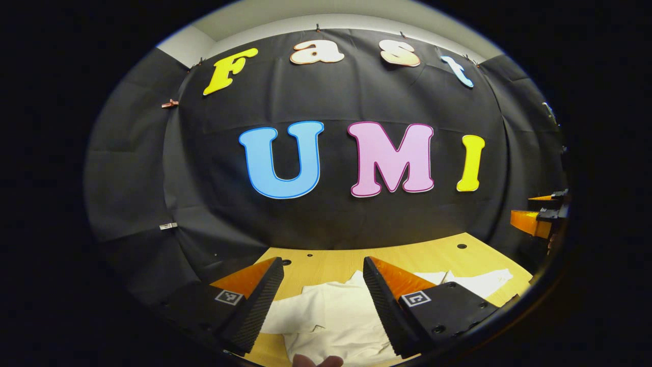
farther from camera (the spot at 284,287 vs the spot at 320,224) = the spot at 320,224
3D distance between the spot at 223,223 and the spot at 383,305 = 84.4 centimeters
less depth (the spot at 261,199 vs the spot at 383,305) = the spot at 383,305
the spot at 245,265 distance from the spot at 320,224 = 52.3 centimeters
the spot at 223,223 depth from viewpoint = 69.8 centimeters
